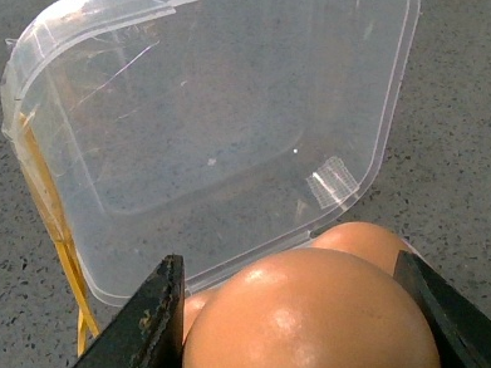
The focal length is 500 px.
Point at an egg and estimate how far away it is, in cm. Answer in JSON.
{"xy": [310, 354], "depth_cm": 6.9}
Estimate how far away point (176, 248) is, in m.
0.221
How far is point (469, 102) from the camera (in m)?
0.292
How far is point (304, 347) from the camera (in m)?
0.070
